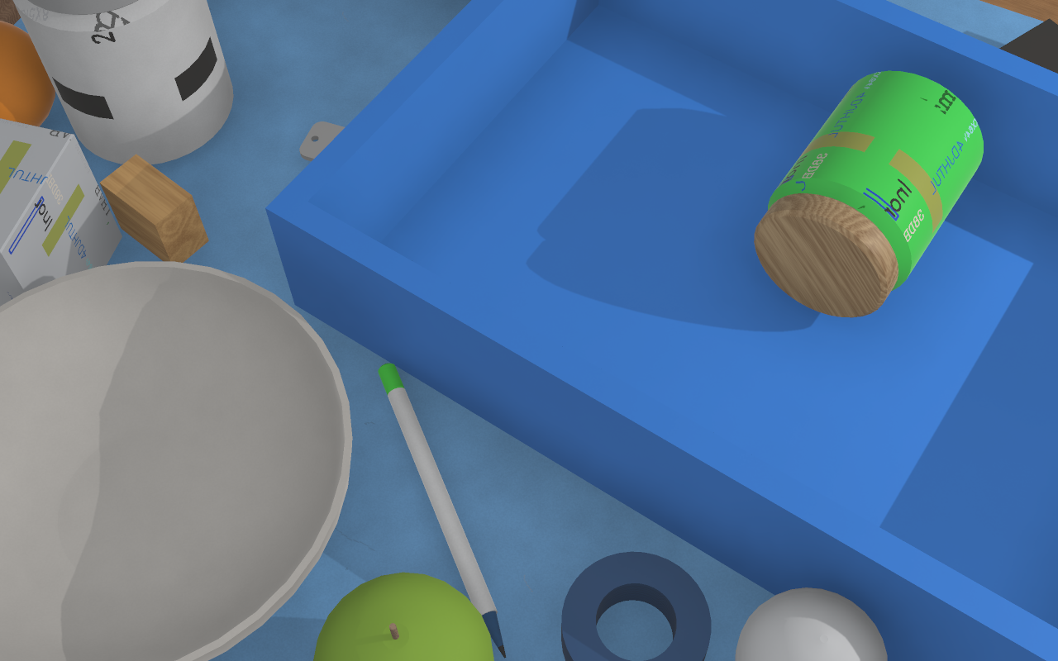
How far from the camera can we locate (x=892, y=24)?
606mm

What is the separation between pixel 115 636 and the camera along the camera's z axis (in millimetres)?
521

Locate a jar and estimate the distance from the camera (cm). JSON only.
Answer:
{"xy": [869, 193], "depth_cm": 55.5}

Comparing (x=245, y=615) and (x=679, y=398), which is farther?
(x=679, y=398)

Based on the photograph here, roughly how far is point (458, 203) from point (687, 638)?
0.250m

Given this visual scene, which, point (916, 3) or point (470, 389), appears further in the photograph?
point (916, 3)

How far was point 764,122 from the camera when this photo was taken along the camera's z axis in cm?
67.0

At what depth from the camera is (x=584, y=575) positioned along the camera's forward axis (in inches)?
20.53

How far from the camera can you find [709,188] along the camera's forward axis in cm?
64.7

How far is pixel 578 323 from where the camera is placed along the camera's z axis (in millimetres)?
605

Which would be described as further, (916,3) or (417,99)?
(916,3)

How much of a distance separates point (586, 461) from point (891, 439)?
0.137 metres

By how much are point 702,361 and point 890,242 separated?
99 mm

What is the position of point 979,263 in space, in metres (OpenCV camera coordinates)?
(0.216, -0.032, 0.620)

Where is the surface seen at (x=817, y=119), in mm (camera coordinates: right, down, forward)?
(150, -110, 670)

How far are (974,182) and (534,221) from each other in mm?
221

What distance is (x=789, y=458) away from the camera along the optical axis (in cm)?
56.6

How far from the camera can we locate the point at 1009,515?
0.550 metres

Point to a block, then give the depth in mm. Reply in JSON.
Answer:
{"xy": [154, 211], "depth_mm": 603}
